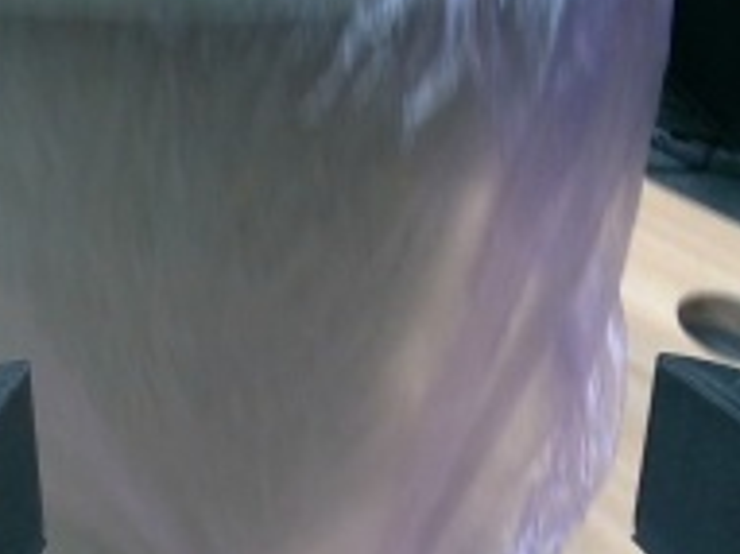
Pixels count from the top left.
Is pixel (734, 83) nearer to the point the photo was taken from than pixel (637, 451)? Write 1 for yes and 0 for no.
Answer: 0
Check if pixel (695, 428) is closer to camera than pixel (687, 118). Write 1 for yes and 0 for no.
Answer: 1
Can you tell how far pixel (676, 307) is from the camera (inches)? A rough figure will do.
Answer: 16
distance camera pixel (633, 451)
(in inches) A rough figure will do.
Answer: 13
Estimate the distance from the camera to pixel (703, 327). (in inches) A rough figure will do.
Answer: 15
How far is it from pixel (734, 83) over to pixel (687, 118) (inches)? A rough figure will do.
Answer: 11
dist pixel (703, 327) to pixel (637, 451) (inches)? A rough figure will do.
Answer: 4
